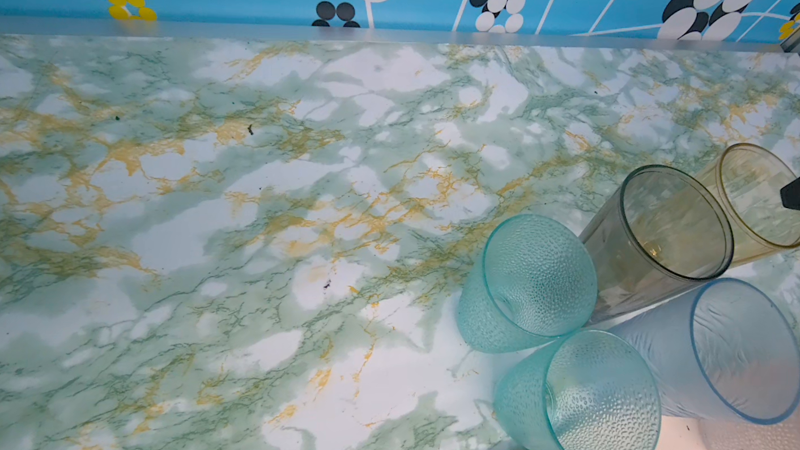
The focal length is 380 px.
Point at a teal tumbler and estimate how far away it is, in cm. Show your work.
Location: (529, 288)
Endpoints: (474, 264), (586, 321)
Size in the image = √((586 - 474)² + (321 - 264)²) = 126 px
Actual size ≈ 7.8 cm
Distance from the camera = focal length · actual size / size in the image = 380 · 7.8 / 126 = 23.5 cm
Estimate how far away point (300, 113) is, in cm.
37.0
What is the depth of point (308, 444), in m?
0.283
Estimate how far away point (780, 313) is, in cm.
24.9
